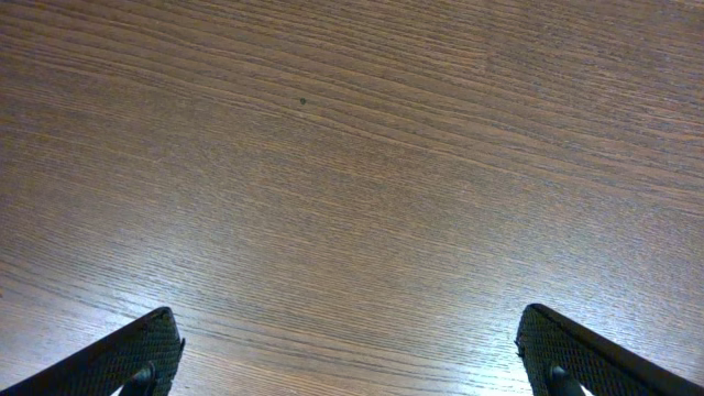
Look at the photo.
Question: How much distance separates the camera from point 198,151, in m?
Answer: It's roughly 0.228m from the lens.

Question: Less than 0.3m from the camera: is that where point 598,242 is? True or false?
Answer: true

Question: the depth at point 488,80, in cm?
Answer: 20.5cm.

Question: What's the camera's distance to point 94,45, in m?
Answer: I'd estimate 0.220m.

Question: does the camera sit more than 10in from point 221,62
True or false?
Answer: false

